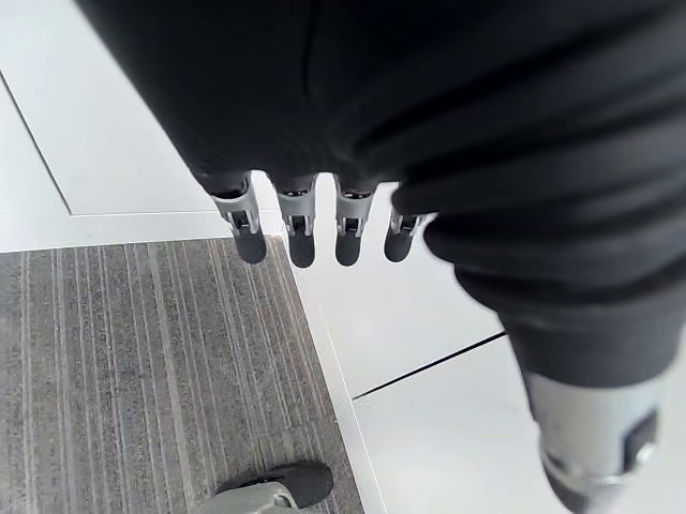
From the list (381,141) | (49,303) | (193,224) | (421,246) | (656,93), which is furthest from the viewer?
(193,224)

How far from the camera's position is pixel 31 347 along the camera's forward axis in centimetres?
45.9

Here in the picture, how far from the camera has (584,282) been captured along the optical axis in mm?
64

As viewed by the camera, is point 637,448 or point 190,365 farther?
point 190,365

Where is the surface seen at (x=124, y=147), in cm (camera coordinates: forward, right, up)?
(46.8, -33.2, 17.2)

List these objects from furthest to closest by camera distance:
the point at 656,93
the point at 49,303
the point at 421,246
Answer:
the point at 49,303 → the point at 421,246 → the point at 656,93

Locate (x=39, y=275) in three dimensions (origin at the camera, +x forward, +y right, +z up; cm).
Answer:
(50.2, -49.4, -1.5)

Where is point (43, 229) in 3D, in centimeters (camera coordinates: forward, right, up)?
(53.3, -51.6, 6.1)

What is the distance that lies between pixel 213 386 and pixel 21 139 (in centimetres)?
42.8

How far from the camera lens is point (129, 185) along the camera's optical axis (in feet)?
1.804

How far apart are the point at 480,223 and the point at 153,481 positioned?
58.2 centimetres

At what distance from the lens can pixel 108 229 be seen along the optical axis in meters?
0.589

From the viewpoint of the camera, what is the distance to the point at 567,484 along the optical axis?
0.081m

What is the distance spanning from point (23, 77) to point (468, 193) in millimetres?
503

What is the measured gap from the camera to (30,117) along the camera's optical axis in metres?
0.382

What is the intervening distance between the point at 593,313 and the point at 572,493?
0.051 meters

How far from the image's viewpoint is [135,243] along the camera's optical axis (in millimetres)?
587

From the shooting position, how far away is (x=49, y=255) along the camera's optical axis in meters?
0.518

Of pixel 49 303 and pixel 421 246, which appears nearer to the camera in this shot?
pixel 421 246

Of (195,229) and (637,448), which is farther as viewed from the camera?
(195,229)

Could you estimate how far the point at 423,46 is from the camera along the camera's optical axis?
4.7cm

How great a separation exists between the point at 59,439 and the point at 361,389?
1.386 ft

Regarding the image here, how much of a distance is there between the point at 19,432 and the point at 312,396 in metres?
0.406
